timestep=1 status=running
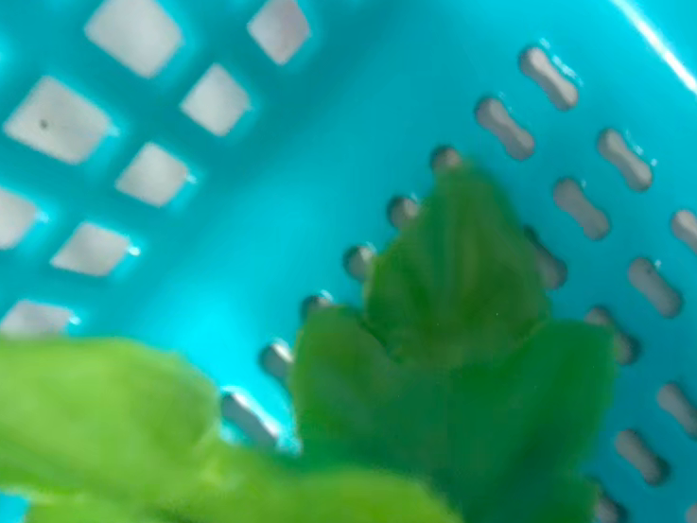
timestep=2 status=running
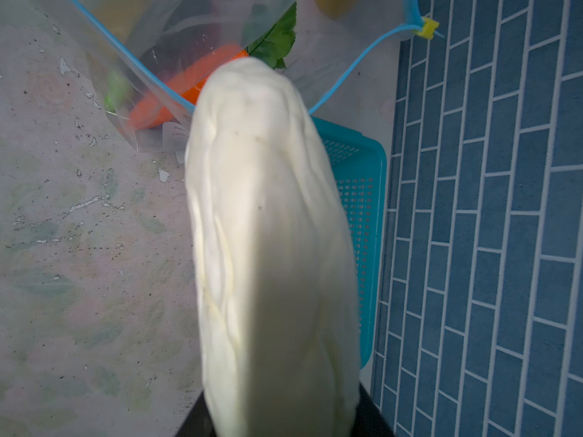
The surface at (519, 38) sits 17.6 inches from the camera.
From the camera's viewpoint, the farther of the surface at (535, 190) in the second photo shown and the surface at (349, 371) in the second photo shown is the surface at (535, 190) in the second photo shown.
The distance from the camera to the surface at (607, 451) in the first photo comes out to 3.4 inches.
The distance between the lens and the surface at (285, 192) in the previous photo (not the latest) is 3.7 inches.
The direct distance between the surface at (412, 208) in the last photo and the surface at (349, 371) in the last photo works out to 22.8 inches.
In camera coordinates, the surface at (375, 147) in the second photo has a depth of 15.8 inches.
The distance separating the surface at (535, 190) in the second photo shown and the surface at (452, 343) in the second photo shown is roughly 11.4 inches.
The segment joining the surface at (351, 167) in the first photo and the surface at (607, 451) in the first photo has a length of 2.1 inches.
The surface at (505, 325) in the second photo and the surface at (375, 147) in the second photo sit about 14.1 inches from each other.
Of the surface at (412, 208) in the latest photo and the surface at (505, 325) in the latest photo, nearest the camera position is the surface at (505, 325) in the latest photo.
